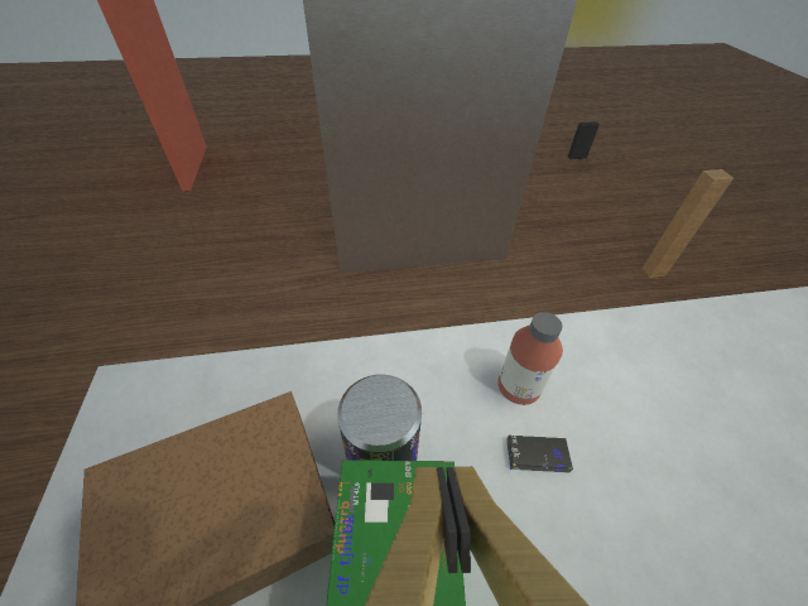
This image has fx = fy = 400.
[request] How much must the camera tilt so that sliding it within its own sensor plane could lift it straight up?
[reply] 48 deg
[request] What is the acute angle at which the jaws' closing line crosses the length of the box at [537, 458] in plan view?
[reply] 3 deg
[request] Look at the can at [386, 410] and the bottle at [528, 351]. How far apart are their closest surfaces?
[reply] 12.5 cm
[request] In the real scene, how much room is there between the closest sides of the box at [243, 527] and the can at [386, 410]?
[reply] 3.0 cm
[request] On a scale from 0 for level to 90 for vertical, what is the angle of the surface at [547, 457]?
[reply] 0 deg
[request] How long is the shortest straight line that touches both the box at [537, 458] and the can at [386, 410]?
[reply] 9.9 cm
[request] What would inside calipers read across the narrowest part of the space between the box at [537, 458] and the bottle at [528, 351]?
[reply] 4.4 cm
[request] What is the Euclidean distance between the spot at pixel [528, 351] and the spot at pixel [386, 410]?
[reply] 16.4 cm
